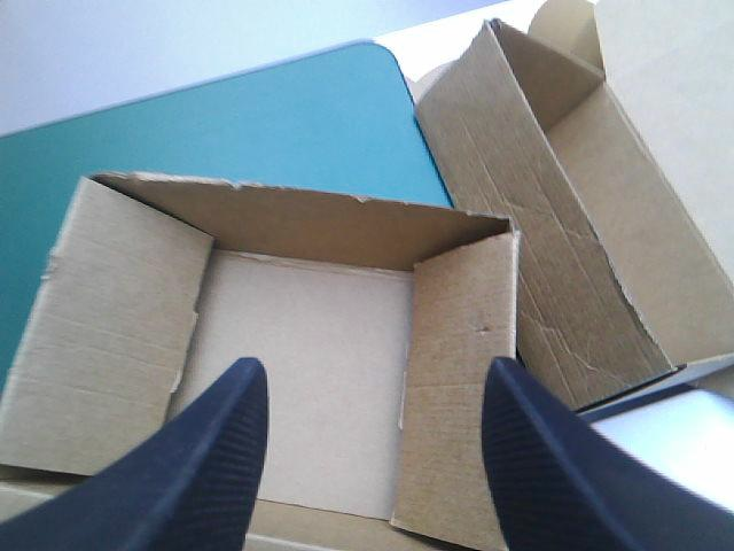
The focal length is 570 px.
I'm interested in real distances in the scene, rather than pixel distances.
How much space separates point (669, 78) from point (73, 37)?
1.669ft

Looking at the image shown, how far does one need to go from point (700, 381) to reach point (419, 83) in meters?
0.33

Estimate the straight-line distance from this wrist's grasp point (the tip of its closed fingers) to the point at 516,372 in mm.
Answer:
32

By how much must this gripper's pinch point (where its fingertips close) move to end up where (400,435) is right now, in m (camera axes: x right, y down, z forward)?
(0.023, 0.098, 0.273)

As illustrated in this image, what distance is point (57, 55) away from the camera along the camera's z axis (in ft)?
1.71

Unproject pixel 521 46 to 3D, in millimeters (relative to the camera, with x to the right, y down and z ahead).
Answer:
(114, -149, 420)

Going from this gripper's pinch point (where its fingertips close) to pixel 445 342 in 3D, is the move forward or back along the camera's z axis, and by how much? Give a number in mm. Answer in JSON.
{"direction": "forward", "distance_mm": 250}

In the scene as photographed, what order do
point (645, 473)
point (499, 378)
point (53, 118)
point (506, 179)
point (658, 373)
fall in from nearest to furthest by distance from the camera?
point (645, 473)
point (499, 378)
point (658, 373)
point (506, 179)
point (53, 118)

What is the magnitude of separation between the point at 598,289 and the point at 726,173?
5.38 inches

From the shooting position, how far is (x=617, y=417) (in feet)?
1.33

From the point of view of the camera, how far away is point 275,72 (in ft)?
1.67

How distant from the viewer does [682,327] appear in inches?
16.35

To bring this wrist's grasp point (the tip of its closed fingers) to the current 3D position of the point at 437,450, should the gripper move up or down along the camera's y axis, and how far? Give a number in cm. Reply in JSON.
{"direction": "down", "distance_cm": 9.2}

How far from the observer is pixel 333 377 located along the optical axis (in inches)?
16.16

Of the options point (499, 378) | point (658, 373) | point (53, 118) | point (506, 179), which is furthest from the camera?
point (53, 118)

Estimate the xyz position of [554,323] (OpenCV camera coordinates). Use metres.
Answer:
(0.129, 0.051, 0.388)

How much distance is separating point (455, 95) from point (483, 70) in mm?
36

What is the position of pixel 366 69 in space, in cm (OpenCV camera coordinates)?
(0.0, -16.1, 50.9)

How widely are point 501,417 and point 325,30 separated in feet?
1.64

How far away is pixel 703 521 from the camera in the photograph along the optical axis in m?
0.07

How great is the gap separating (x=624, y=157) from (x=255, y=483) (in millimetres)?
425

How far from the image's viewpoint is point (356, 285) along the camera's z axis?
1.435 feet

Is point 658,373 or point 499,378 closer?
point 499,378

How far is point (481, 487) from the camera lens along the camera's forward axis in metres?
0.31

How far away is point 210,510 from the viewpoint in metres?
0.08

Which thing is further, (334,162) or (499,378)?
(334,162)

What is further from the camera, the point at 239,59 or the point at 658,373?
the point at 239,59
